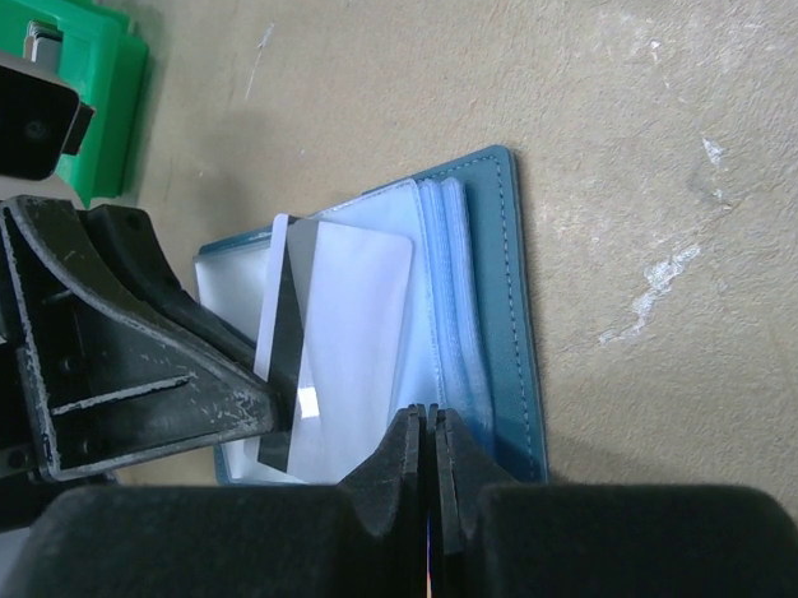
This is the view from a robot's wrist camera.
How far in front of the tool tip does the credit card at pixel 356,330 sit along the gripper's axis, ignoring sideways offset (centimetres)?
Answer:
3.1
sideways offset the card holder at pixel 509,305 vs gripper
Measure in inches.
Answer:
0.8 right
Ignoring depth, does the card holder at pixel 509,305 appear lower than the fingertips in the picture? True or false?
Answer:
false
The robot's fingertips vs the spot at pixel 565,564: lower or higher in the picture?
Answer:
higher
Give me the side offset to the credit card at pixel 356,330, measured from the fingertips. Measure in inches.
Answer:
0.9 left
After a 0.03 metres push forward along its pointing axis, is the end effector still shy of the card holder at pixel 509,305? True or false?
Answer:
false
